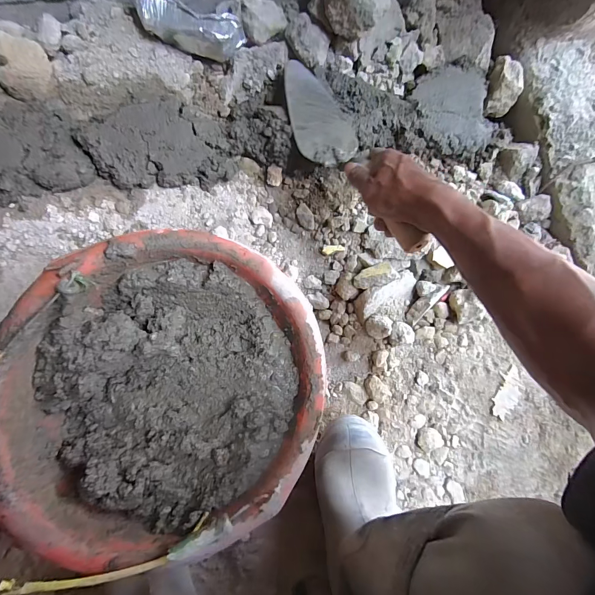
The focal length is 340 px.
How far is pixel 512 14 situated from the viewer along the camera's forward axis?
1.827 ft

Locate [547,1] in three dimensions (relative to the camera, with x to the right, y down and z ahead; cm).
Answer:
(38.2, -45.1, 52.1)

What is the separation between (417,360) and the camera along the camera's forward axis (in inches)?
21.42

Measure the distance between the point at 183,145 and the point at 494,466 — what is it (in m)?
0.67

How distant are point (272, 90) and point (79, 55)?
0.26m

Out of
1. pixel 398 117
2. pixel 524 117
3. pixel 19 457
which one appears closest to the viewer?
pixel 19 457

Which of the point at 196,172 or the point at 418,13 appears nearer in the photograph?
the point at 196,172

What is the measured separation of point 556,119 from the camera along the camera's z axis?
0.55 m

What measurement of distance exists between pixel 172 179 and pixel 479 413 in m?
0.58

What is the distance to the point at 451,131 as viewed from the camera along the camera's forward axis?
544 millimetres

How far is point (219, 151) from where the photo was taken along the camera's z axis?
474mm

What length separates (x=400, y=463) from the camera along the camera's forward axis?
20.71 inches

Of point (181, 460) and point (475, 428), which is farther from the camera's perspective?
point (475, 428)

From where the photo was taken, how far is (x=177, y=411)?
0.35 metres

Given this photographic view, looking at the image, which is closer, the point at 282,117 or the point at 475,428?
the point at 282,117

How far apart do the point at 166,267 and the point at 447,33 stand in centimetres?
57.6

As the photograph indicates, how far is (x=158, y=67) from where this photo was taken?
47.1cm

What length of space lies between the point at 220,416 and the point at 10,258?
1.168ft

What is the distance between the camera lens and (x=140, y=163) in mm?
454

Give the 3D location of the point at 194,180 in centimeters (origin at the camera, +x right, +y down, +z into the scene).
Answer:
(-14.6, -16.5, 48.1)

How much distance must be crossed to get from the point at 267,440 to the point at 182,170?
0.36 meters

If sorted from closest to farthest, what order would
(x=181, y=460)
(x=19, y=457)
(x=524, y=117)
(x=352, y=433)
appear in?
(x=19, y=457) < (x=181, y=460) < (x=352, y=433) < (x=524, y=117)

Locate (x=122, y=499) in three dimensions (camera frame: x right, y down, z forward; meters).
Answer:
(-0.150, 0.173, 0.293)
